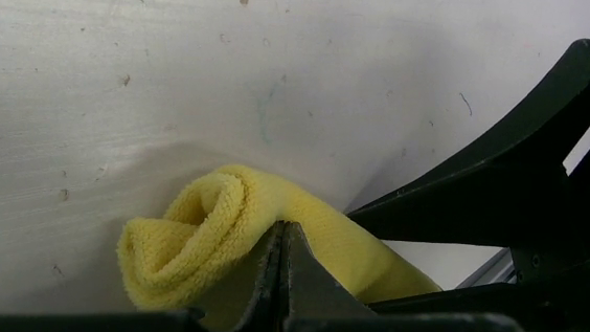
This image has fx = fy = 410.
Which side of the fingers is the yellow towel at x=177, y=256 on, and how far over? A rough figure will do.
left 26 millimetres

